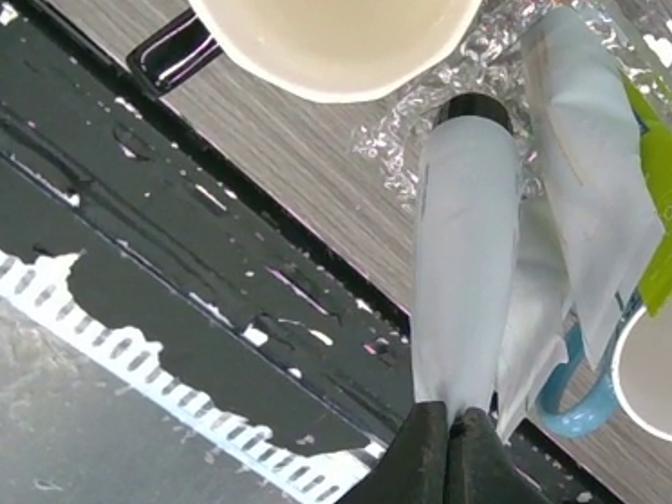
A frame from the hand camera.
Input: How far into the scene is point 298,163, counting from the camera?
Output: 370 millimetres
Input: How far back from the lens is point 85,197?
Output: 391 millimetres
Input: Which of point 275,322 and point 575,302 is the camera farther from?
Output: Point 275,322
